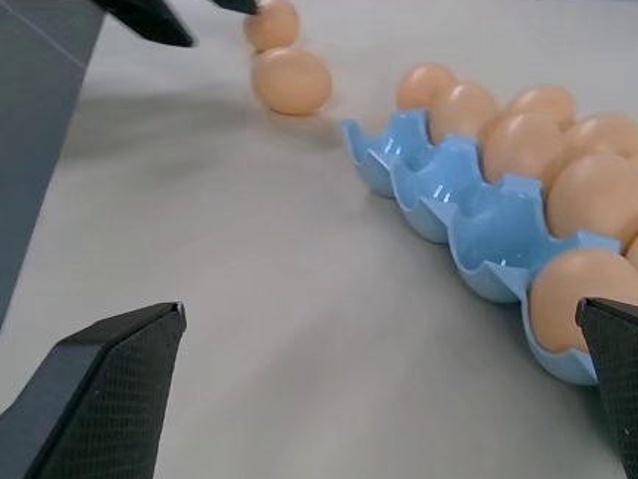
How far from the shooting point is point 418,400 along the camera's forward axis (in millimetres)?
206

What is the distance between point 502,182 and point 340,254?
8.1 cm

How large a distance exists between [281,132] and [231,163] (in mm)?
51

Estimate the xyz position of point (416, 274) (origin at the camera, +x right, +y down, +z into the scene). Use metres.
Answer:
(0.045, 0.016, 0.265)

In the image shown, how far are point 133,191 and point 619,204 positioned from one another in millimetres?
231

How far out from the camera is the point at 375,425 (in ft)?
0.64

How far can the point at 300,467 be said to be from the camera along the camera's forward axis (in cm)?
18.0

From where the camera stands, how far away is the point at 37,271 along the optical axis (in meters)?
0.25

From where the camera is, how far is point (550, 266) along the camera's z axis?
0.671ft

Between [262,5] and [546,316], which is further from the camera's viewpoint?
[262,5]

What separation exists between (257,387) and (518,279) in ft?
0.34

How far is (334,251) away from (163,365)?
185 mm

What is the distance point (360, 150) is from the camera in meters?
0.31

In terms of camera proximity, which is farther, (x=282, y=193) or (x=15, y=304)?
(x=282, y=193)

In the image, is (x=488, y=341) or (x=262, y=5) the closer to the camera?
(x=488, y=341)

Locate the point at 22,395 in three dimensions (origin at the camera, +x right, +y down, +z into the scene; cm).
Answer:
(-3.3, 1.8, 6.7)

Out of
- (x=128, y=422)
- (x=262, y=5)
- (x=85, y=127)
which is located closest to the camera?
(x=128, y=422)

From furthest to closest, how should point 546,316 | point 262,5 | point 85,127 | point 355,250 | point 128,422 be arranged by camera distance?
point 262,5 > point 85,127 > point 355,250 > point 546,316 > point 128,422

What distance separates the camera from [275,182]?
321 millimetres

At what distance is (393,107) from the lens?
419 millimetres

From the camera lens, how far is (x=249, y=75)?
0.44 metres

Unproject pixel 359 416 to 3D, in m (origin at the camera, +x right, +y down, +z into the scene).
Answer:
(0.014, 0.061, 0.198)

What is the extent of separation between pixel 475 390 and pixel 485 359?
0.02 m
